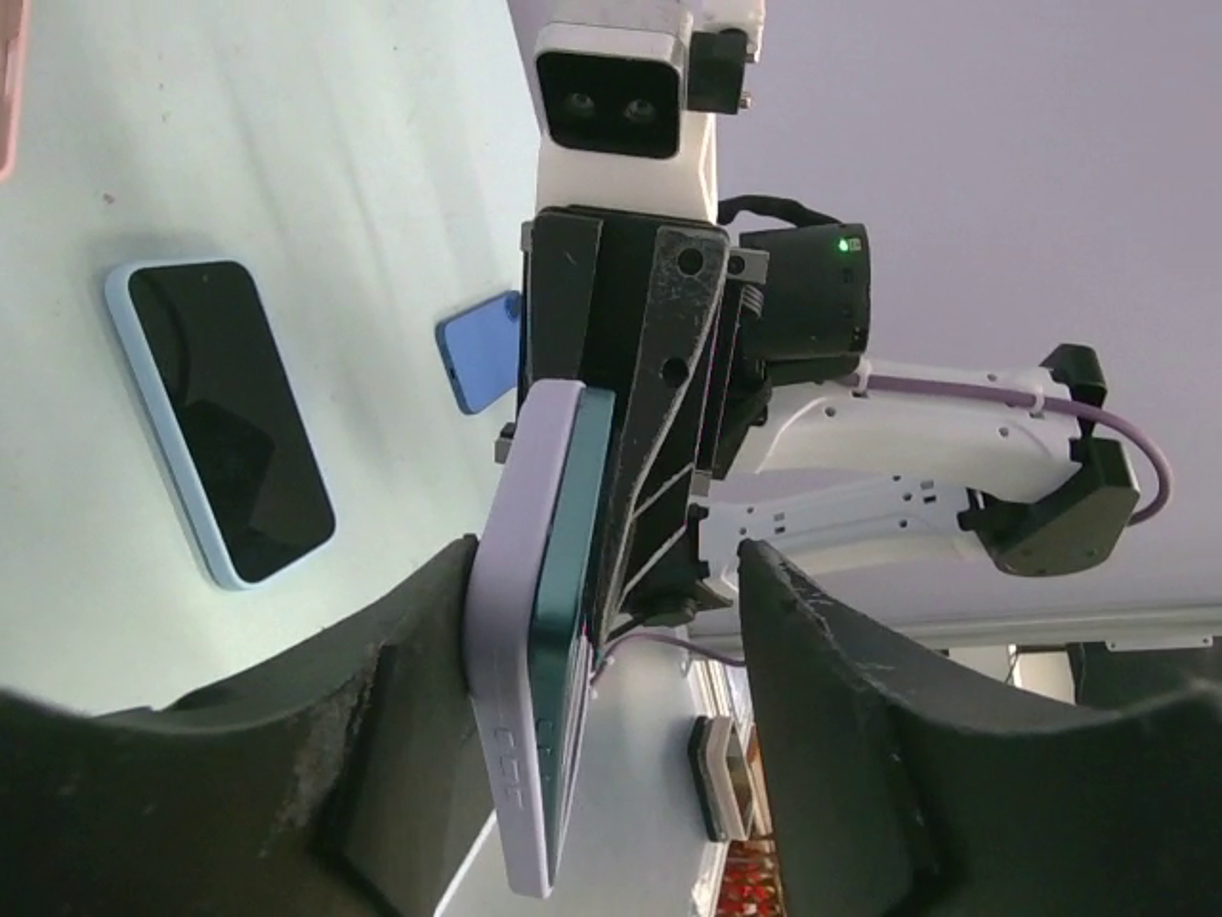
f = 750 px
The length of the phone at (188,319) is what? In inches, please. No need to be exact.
I'd say 6 inches.
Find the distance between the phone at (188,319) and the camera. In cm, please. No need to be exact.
It's 33 centimetres away.
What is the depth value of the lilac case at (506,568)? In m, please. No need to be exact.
About 0.13 metres from the camera.
